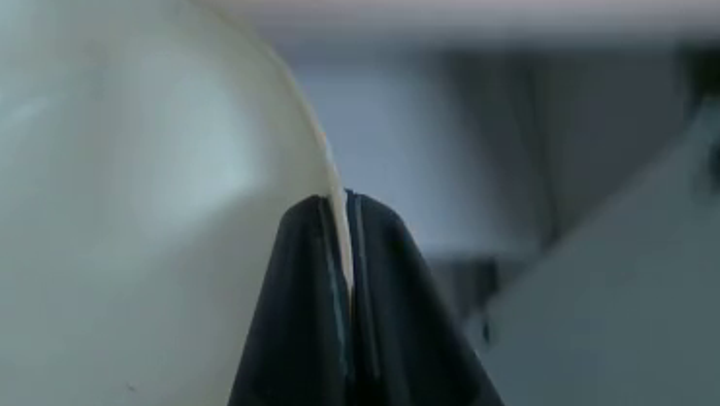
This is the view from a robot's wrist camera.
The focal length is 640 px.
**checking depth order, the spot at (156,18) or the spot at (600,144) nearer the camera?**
Pretty sure it's the spot at (156,18).

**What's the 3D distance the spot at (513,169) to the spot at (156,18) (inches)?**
It's about 18.5 inches.

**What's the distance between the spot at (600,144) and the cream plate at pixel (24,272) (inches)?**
It's about 15.8 inches.

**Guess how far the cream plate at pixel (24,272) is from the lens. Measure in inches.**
The cream plate at pixel (24,272) sits about 6.1 inches away.

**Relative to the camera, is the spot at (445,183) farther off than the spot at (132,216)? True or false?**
True.

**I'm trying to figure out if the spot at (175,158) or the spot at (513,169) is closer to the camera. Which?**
The spot at (175,158), by the look of it.

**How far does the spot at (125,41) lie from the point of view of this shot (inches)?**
Approximately 6.2 inches.

